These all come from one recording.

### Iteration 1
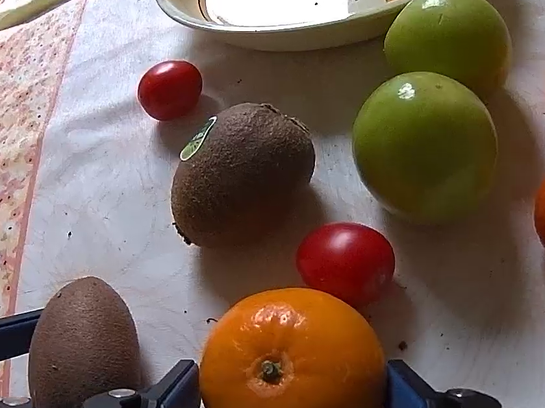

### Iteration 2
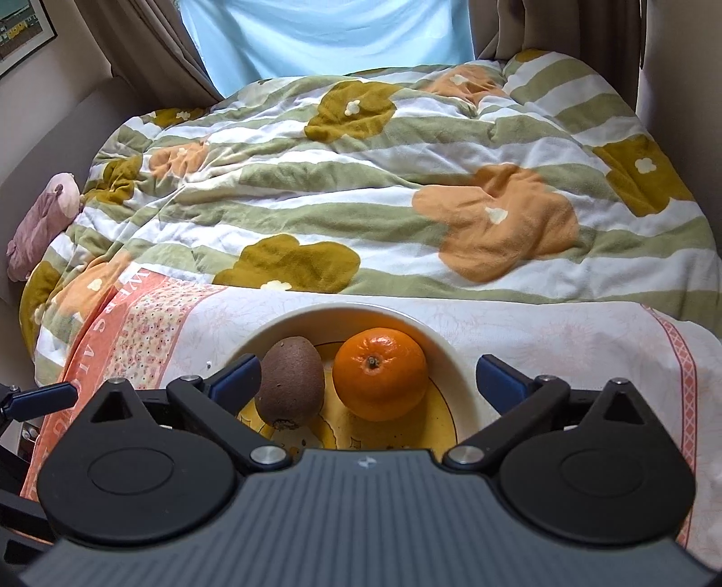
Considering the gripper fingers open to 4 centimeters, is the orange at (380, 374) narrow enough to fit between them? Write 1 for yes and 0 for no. 0
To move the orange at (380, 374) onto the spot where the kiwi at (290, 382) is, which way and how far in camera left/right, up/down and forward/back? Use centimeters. 5.7 left; 1.2 down; 1.9 forward
